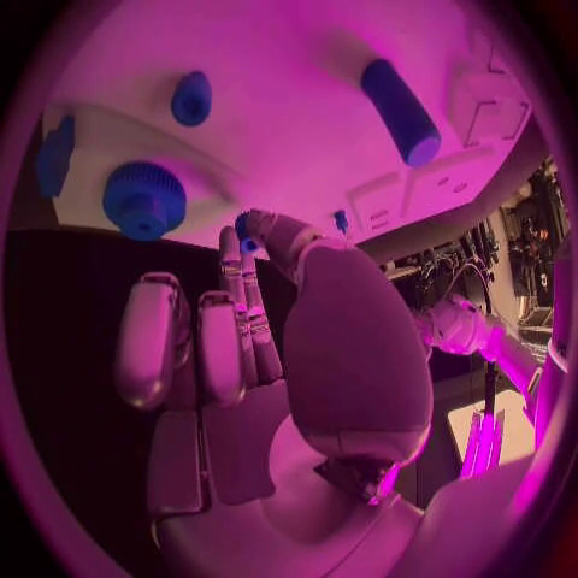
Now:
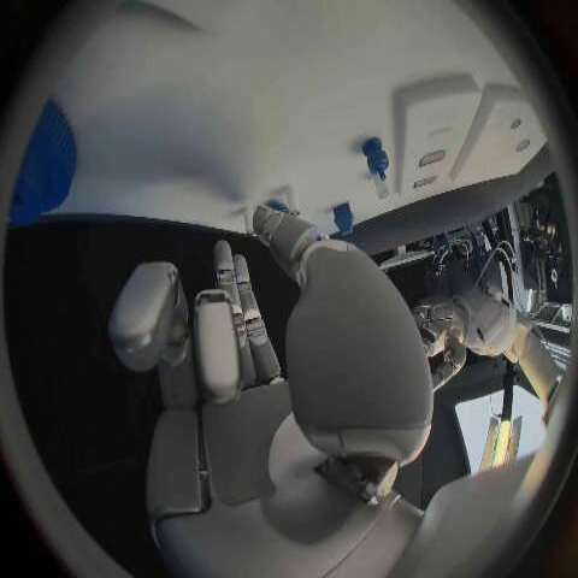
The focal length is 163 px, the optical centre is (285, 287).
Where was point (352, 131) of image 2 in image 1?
[326, 209]
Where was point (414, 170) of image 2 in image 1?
[369, 222]
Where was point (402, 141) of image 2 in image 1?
[357, 209]
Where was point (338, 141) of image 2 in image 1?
[319, 213]
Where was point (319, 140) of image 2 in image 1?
[308, 214]
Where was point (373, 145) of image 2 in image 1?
[339, 214]
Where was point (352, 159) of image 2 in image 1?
[327, 220]
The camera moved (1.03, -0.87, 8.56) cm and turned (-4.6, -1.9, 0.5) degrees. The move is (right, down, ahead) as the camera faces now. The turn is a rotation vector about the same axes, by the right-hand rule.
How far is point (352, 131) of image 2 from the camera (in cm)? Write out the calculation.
Same point in image 1: (326, 209)
Lens distortion: too large to triangulate
Estimated depth ≈ 7.5 cm
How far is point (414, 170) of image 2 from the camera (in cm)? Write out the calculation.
Same point in image 1: (369, 222)
Lens distortion: too large to triangulate
Estimated depth ≈ 9.5 cm
